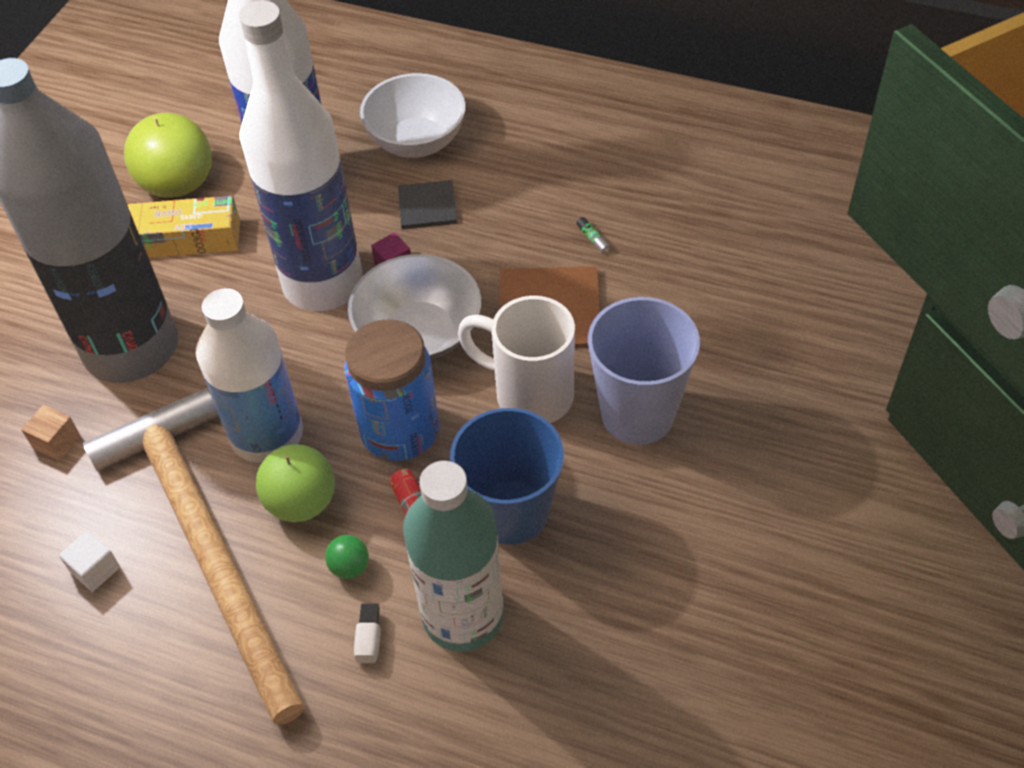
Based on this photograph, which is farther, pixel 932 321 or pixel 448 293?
pixel 448 293

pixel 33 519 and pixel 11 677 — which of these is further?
pixel 33 519

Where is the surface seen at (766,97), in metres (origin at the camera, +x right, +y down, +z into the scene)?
(0.263, -0.296, 1.307)

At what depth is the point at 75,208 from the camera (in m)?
0.952

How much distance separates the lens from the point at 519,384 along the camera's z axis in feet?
3.383

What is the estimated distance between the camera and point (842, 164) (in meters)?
1.246

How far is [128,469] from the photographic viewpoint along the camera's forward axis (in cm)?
106.4

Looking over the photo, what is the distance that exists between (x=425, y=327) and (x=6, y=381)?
14.74 inches

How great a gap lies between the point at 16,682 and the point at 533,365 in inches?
18.17

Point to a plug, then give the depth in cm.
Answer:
(367, 634), 94.9 cm

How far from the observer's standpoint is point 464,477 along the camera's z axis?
0.819m

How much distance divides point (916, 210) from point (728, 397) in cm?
38.9

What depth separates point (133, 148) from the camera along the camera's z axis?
1.200 m

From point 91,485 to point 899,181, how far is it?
69.2 cm

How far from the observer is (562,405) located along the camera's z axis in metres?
1.067

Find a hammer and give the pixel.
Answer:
[204,539]

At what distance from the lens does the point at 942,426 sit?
98.4 cm

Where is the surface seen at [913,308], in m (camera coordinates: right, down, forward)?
(0.360, -0.068, 1.136)
